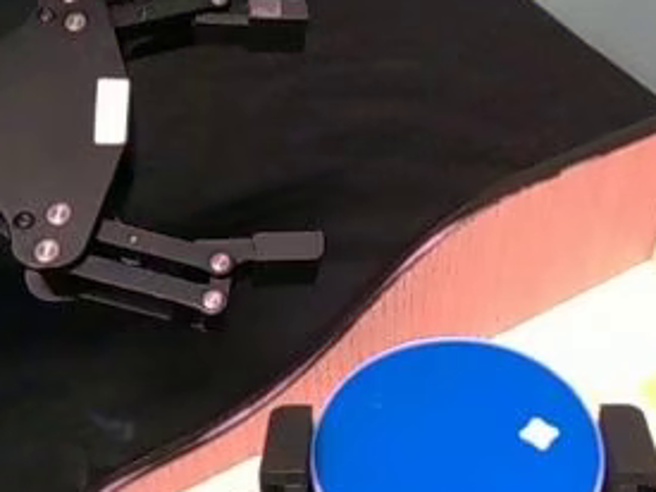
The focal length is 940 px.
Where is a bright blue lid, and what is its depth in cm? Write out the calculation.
Pixel: (459, 462)
Opposite edges: (313, 454), (602, 454)
Span in pixels = 602 - 313 = 289 px
Actual span ≈ 4.6 cm
Distance from the camera = focal length · actual span / span in pixels = 940 · 4.6 / 289 = 15.0 cm
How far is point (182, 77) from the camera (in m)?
0.504
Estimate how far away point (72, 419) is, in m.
0.336
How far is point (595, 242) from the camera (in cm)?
26.7
